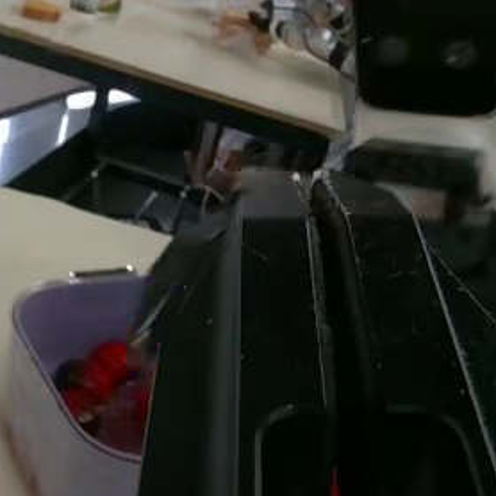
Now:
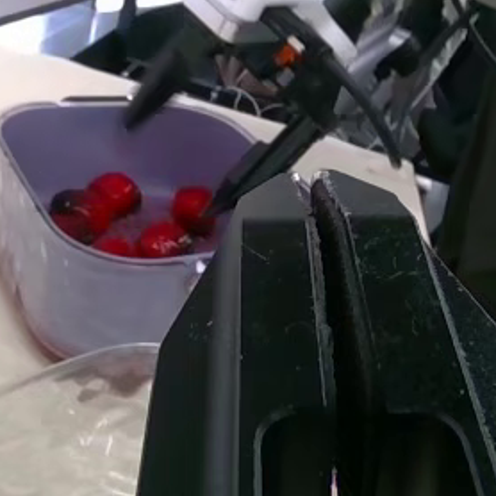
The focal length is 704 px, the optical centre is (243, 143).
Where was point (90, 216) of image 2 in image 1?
[94, 389]
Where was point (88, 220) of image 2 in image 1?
[93, 393]
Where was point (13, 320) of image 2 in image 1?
out of view
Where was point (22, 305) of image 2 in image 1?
[41, 495]
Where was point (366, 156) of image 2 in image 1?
hidden
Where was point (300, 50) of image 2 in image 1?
hidden
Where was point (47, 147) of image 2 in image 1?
[57, 323]
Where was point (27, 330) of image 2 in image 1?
out of view
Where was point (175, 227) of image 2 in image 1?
hidden
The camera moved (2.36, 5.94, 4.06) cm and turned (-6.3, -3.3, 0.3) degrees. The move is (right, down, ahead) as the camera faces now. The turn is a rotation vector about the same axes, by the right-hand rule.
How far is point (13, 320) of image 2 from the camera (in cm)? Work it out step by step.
Same point in image 1: out of view, so can't triangulate
Depth ≈ 33.5 cm
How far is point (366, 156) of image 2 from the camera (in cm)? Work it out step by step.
Same point in image 1: hidden, so can't triangulate
Depth ≈ 59.8 cm
